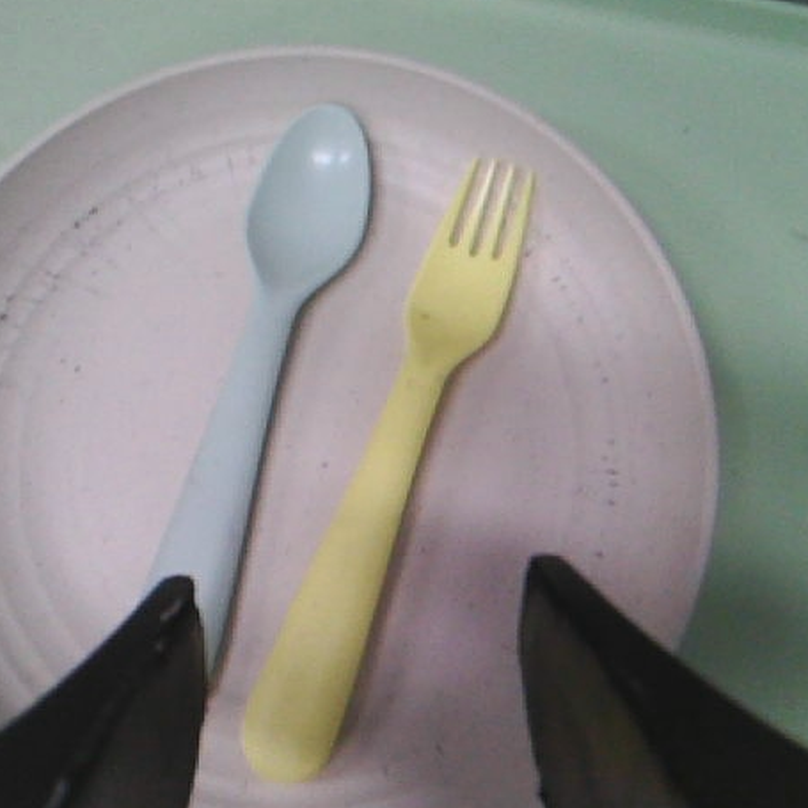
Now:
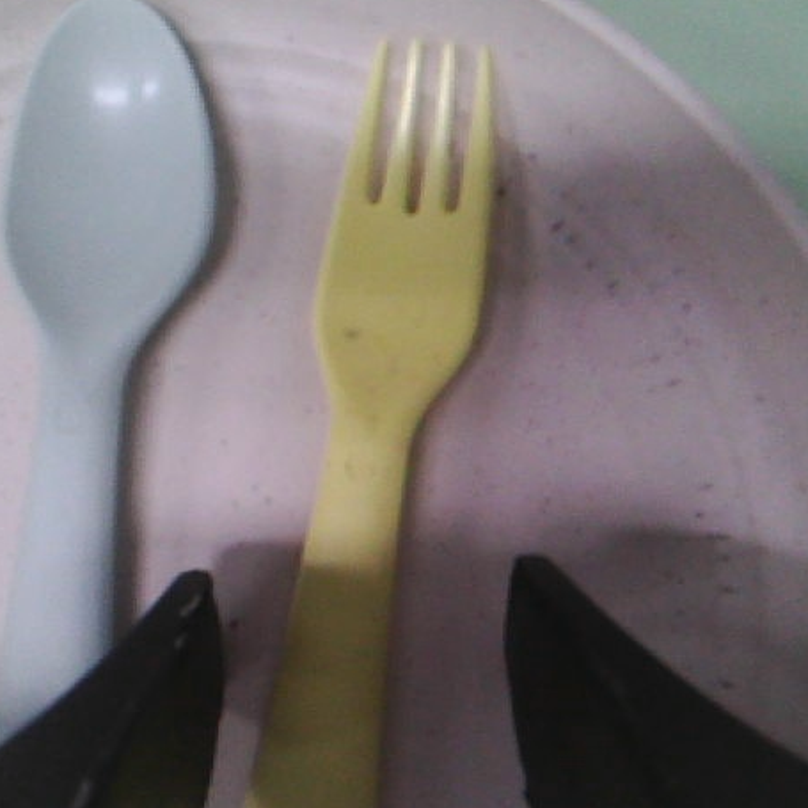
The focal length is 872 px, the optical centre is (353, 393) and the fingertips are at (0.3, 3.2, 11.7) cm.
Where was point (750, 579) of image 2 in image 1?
[623, 498]
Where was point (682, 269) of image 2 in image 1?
[621, 314]
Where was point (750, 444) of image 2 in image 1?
[639, 421]
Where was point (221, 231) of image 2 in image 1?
[363, 246]
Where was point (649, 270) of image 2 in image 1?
[603, 314]
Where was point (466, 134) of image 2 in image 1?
[512, 216]
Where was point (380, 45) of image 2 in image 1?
[474, 158]
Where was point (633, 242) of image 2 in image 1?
[596, 295]
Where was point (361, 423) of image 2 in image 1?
[420, 363]
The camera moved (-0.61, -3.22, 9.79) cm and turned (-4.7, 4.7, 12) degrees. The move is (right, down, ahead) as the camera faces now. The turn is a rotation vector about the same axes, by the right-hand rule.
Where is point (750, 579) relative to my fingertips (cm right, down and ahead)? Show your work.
Same point in image 1: (623, 498)
Lens distortion: small
With the camera's turn undone = (623, 498) rotated by (4.7, -4.7, -12) degrees = (554, 376)
Shift in y = 376 - 579 = -203 px
Pixels from centre = 376 - 393 = -17 px
Depth = (focal length × move down - pixels from centre × move ahead) / shift = (872 × (-3.22) - (-17) × 9.79) / (-203) = (-2807.84 - (-166.43)) / (-203) = -2641.41 / (-203) = 13.0 cm
Right of the camera = (x - centre x) × depth / focal length = (750 - 353) × 13.0 / 872 = 5.9 cm
Down from the camera = (y - centre y) × depth / focal length = (579 - 393) × 13.0 / 872 = 2.8 cm
Offset = (right, down, depth) - fingertips = (5.9, 2.8, 13.0) - (0.3, 3.2, 11.7) = (5.6, -0.4, 1.3) cm
Between the fingers? no
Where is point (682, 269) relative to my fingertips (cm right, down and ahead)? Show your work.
Same point in image 1: (621, 314)
Lens distortion: small
With the camera's turn undone = (621, 314) rotated by (4.7, -4.7, -12) degrees = (519, 198)
Shift in x = 519 - 682 = -163 px
Pixels from centre = 519 - 353 = 166 px
Depth = (focal length × move right - pixels from centre × move ahead) / shift = (872 × (-0.61) - 166 × 9.79) / (-163) = (-531.92 - 1625.14) / (-163) = -2157.06 / (-163) = 13.2 cm
Right of the camera = (x - centre x) × depth / focal length = (682 - 353) × 13.2 / 872 = 5.0 cm
Down from the camera = (y - centre y) × depth / focal length = (269 - 393) × 13.2 / 872 = -1.9 cm
Offset = (right, down, depth) - fingertips = (5.0, -1.9, 13.2) - (0.3, 3.2, 11.7) = (4.7, -5.1, 1.5) cm
Between the fingers? no
